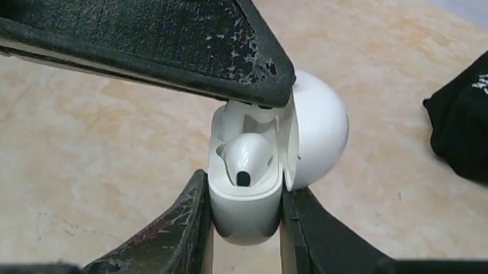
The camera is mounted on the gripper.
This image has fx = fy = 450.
Please tell me the depth of the white earbud near 247,155 as seen from the camera. Use millimetres.
=> 120 millimetres
How wide is the white earbud near 247,155, for grasping purposes? Use millimetres.
=> 13 millimetres
